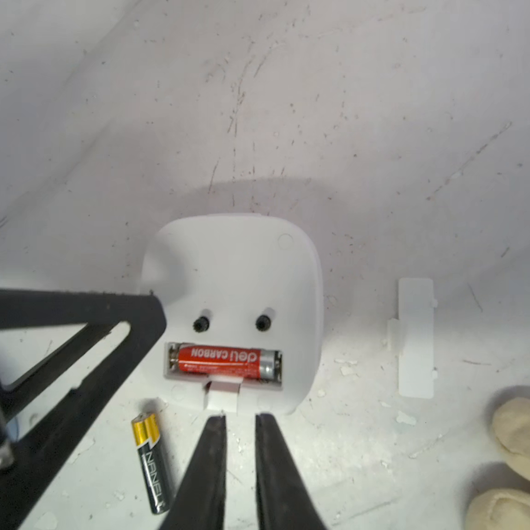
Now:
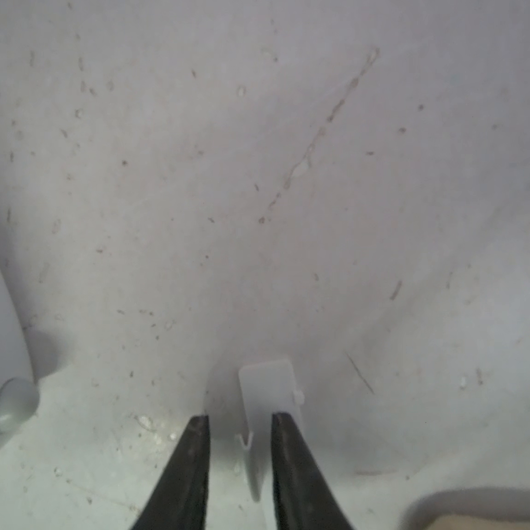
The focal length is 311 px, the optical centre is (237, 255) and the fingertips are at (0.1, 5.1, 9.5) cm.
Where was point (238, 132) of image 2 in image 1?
[423, 150]
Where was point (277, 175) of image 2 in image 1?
[441, 176]
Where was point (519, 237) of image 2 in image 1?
out of view
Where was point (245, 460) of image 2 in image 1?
[391, 337]
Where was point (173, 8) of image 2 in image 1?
[399, 85]
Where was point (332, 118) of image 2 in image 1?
[479, 152]
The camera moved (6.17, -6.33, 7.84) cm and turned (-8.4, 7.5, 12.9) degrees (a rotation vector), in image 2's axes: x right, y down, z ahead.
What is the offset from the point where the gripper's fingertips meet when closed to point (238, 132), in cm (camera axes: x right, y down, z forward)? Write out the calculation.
Match in image 1: (423, 150)
Lens distortion: small
With the camera's turn undone = (423, 150) rotated by (8.4, -7.5, -12.9) degrees = (350, 69)
Shift in x = 350 - 238 = 112 px
Pixels from centre = 350 - 237 = 113 px
Depth = (focal length * move right - pixels from centre * move ahead) / shift = (311 * 6.17 - 113 * 7.84) / 112 = (1918.87 - 885.92) / 112 = 1032.95 / 112 = 9.2 cm
Right of the camera ≈ 0.0 cm
Down from the camera ≈ -3.4 cm
From the fingertips = (right, down, depth) - fingertips = (0.0, -3.4, 9.2) - (0.1, 5.1, 9.5) = (-0.1, -8.5, -0.3) cm
Between the fingers? no
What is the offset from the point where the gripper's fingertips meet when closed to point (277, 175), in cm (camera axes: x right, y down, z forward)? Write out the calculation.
Match in image 1: (441, 176)
Lens distortion: small
With the camera's turn undone = (441, 176) rotated by (8.4, -7.5, -12.9) degrees = (370, 94)
Shift in x = 370 - 277 = 93 px
Pixels from centre = 370 - 237 = 133 px
Depth = (focal length * move right - pixels from centre * move ahead) / shift = (311 * 6.17 - 133 * 7.84) / 93 = (1918.87 - 1042.72) / 93 = 876.15 / 93 = 9.4 cm
Right of the camera = (x - centre x) * depth / focal length = (277 - 237) * 9.4 / 311 = 1.2 cm
Down from the camera = (y - centre y) * depth / focal length = (175 - 255) * 9.4 / 311 = -2.4 cm
From the fingertips = (right, down, depth) - fingertips = (1.2, -2.4, 9.4) - (0.1, 5.1, 9.5) = (1.1, -7.5, -0.1) cm
Between the fingers? no
